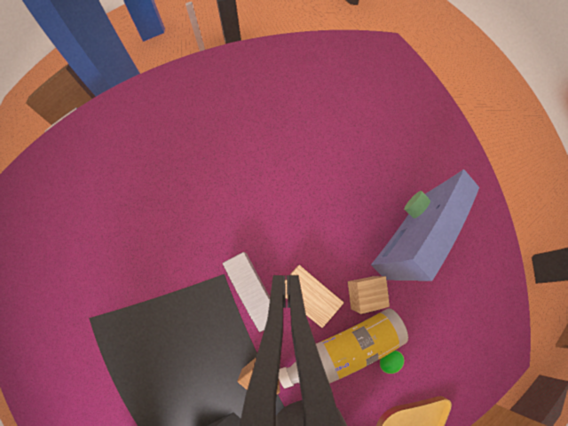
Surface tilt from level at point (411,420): 0°
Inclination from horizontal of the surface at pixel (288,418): 89°
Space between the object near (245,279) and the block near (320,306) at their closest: 1.6 cm
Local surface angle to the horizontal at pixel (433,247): 0°
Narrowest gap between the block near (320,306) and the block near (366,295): 1.8 cm
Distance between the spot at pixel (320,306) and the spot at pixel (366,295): 6.6 cm
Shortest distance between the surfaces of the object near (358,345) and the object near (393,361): 1.1 cm
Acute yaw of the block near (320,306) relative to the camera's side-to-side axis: 41°
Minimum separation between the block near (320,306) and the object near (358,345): 2.1 cm
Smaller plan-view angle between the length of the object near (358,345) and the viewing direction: 64°
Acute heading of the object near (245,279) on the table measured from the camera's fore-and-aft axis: 32°
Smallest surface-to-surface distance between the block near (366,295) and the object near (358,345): 0.8 cm
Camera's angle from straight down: 15°
